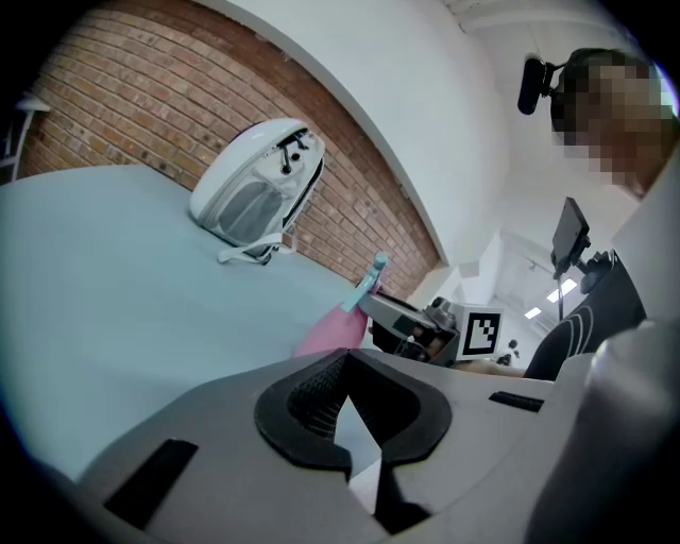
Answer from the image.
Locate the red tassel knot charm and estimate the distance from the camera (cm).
The camera can't see the red tassel knot charm from here.

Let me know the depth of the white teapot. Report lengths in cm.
This photo doesn't show any white teapot.

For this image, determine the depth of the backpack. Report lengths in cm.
In this image, the depth of the backpack is roughly 32.1 centimetres.

